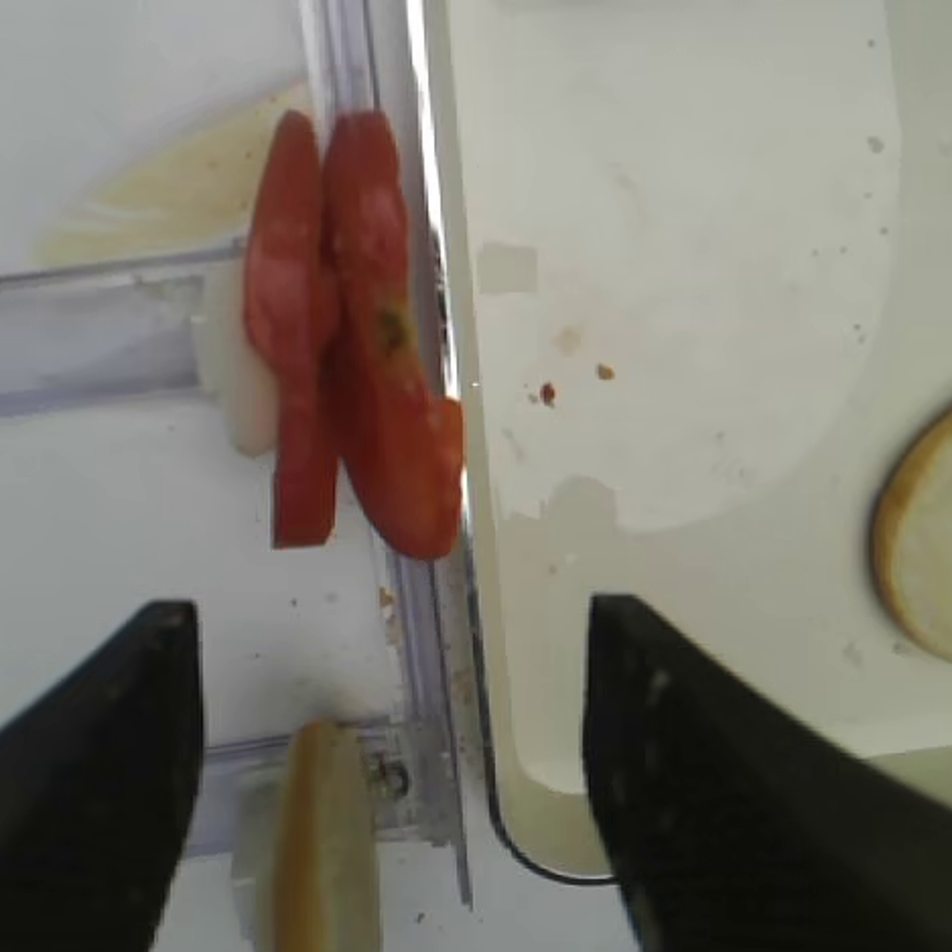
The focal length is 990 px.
From the tips of the fingers, how far forward along the approach axis is the slices at [348, 335]? (Unit: mm)
91mm

In the wrist cam view, is the slices at [348, 335] up or down from where the gripper points, and by how much? (Unit: mm)
17mm up

Estimate how far the slices at [348, 335] sits to the left or right of the gripper tips. (Unit: mm)
8mm to the left

